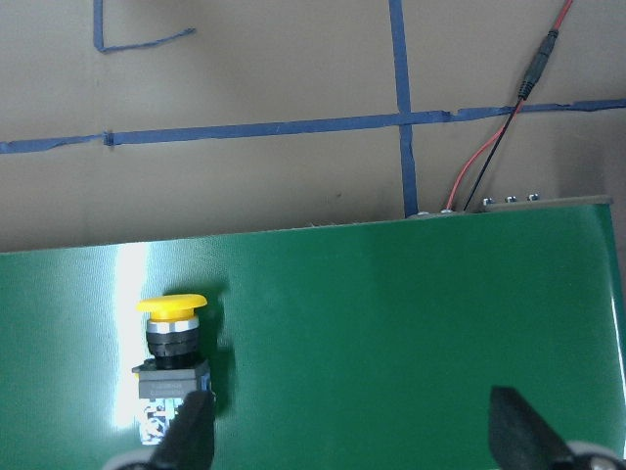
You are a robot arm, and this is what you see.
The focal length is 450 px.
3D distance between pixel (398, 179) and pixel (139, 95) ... 21.8 centimetres
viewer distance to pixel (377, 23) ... 36.3 centimetres
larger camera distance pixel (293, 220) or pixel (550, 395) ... pixel (293, 220)
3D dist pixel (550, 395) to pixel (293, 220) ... 20.6 centimetres
